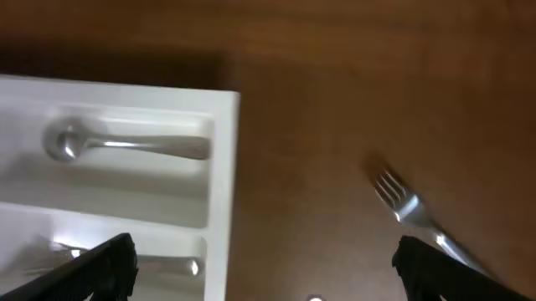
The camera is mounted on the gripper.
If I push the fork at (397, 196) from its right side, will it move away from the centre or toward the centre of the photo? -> toward the centre
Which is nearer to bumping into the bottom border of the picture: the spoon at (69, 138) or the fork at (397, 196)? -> the fork
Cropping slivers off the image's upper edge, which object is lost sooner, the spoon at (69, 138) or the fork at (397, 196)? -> the spoon
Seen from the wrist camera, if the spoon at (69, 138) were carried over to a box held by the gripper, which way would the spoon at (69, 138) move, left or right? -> right
